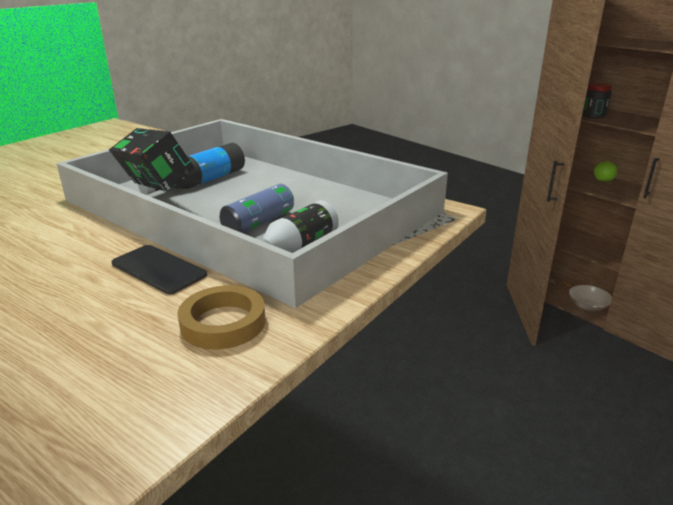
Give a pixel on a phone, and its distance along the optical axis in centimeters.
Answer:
(159, 268), 81.9 centimeters

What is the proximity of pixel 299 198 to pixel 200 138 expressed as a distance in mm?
349

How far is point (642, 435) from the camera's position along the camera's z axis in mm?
1766

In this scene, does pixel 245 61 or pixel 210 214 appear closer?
pixel 210 214

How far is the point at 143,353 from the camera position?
657mm

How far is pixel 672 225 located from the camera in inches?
75.90

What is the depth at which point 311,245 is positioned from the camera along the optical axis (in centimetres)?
73.7

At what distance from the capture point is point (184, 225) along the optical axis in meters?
0.84

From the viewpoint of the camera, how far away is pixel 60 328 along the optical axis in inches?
27.68

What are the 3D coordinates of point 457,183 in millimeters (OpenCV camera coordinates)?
(808, -465, 3722)

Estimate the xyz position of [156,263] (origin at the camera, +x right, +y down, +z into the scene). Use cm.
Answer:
(-27.1, 1.6, 83.5)

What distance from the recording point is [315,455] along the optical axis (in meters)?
1.70

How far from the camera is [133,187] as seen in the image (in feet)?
3.69

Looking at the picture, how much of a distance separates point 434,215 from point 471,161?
329.0 centimetres

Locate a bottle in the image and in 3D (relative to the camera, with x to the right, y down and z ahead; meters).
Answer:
[302, 226], at (-0.052, -0.039, 0.841)

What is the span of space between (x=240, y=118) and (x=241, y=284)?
3675 millimetres

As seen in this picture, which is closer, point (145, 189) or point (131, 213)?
point (131, 213)

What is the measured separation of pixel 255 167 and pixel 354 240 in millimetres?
494

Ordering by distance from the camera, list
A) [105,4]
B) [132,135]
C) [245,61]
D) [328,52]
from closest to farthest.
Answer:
1. [132,135]
2. [105,4]
3. [245,61]
4. [328,52]
